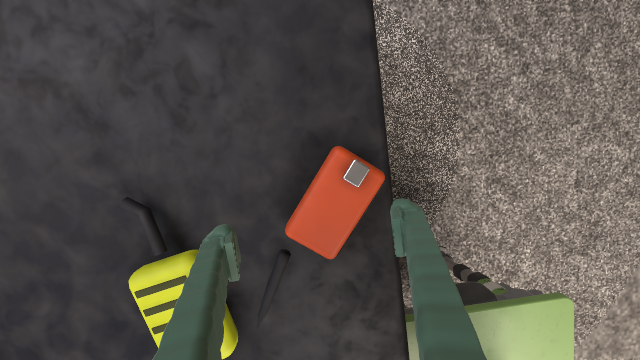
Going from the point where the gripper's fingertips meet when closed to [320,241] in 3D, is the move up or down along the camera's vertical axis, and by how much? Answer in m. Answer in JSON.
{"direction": "down", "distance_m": 0.032}

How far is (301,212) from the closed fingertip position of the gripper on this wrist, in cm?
8.9

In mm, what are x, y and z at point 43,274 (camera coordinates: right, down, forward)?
(-401, 137, 352)

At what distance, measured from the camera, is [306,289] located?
14.42 inches

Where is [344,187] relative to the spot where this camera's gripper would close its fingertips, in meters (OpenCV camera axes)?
(0.036, -0.039, 0.083)

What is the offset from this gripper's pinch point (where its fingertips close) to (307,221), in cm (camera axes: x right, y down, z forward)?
(-1.2, 0.5, 8.8)

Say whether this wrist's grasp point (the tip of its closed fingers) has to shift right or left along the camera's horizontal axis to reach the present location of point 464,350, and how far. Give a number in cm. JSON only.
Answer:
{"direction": "right", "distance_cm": 4.7}

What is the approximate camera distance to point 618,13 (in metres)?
1.032

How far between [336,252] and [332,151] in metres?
0.134

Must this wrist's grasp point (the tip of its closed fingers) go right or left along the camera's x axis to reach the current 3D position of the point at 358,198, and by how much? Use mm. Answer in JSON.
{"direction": "right", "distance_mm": 54}

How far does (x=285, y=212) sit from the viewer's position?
350 millimetres

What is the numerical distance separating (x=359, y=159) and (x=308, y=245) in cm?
13.1

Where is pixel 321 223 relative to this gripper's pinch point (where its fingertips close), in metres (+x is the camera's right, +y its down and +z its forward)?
(0.007, 0.008, 0.089)

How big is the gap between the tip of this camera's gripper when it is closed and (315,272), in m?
0.162

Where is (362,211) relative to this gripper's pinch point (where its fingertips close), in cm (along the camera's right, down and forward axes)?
(6.0, -0.7, 8.9)

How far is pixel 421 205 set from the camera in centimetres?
112.1

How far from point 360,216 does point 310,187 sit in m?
0.076

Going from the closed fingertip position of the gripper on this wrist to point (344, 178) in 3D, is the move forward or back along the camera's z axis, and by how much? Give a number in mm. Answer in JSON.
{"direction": "forward", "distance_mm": 74}

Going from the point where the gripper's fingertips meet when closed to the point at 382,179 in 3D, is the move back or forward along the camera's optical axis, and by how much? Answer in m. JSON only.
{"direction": "forward", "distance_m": 0.084}

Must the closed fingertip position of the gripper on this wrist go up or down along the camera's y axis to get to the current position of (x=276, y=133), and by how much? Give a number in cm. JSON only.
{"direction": "up", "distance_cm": 11.3}
